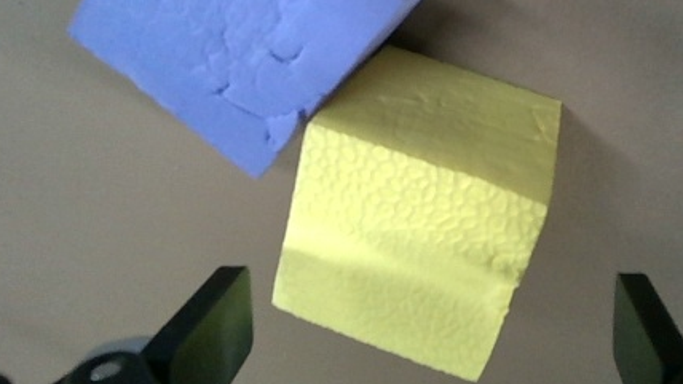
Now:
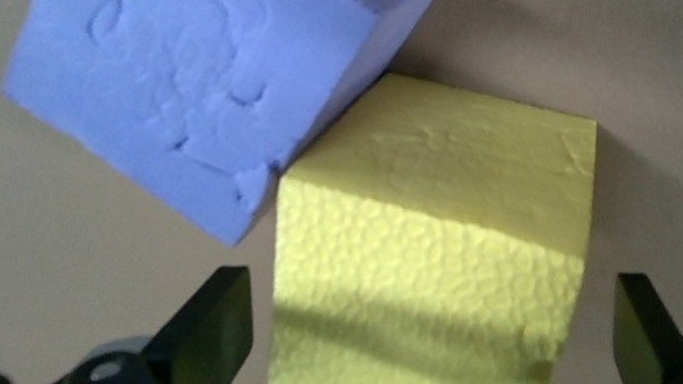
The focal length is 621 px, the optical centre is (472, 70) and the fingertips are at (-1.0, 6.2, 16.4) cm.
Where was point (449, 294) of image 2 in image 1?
[436, 227]
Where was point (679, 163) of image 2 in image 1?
[625, 142]
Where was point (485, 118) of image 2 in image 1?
[470, 91]
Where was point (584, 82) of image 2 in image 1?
[554, 68]
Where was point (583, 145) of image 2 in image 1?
[549, 120]
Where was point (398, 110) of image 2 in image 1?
[398, 77]
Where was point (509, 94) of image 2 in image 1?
[490, 73]
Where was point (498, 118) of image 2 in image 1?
[480, 92]
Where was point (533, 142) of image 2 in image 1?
[509, 114]
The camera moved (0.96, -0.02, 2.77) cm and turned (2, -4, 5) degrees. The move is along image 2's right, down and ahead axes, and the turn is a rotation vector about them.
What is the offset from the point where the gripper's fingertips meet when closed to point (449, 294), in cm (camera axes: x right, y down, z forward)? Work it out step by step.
In image 1: (436, 227)
Lens distortion: small
Without the rotation = (436, 227) rotated by (-2, 4, -5) degrees = (494, 251)
Disparity in x = 494 − 449 = 45 px
Pixels from centre = 494 − 472 = 22 px
Depth = (focal length × move right − pixels from centre × move ahead) ÷ disparity = (621 × 0.96 − 22 × 2.77) ÷ 45 = (596.16 − 60.94) ÷ 45 = 535.22 ÷ 45 = 11.9 cm
Right of the camera = (x − centre x) × depth ÷ focal length = (449 − 472) × 11.9 ÷ 621 = -0.4 cm
Down from the camera = (y − centre y) × depth ÷ focal length = (294 − 70) × 11.9 ÷ 621 = 4.3 cm
From the fingertips = (right, down, depth) − fingertips = (-0.4, 4.3, 11.9) − (-1.0, 6.2, 16.4) = (0.6, -1.9, -4.5) cm
Would closing now pinch that exact spot? no
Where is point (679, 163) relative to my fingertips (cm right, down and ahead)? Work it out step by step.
In image 1: (625, 142)
Lens distortion: small, but the parallax is too slight for a reliable depth
Estimated depth ≈ 16.5 cm
Right of the camera = (x − centre x) × depth ÷ focal length = (679 − 472) × 16.5 ÷ 621 = 5.5 cm
Down from the camera = (y − centre y) × depth ÷ focal length = (163 − 70) × 16.5 ÷ 621 = 2.5 cm
From the fingertips = (right, down, depth) − fingertips = (5.5, 2.5, 16.5) − (-1.0, 6.2, 16.4) = (6.5, -3.7, 0.1) cm
Would closing now pinch that exact spot? no
